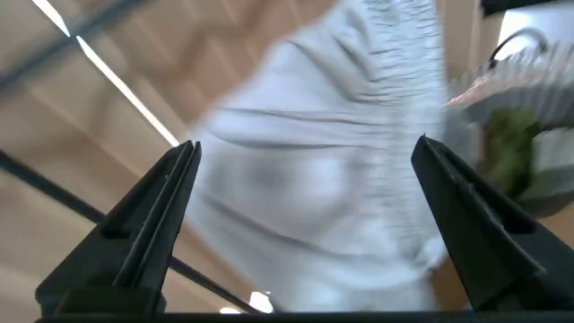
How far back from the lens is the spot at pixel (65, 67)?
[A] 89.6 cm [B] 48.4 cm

[B]

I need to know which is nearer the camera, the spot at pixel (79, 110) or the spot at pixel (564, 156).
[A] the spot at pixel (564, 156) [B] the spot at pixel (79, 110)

[B]

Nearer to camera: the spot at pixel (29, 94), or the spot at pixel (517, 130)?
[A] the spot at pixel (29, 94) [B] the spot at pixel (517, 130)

[A]

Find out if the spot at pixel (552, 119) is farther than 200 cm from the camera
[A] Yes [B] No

[B]

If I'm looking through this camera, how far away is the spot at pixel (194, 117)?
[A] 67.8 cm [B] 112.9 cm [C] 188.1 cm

[A]

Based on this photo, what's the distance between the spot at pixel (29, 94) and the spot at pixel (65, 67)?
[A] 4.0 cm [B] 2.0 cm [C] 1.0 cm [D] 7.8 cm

[D]

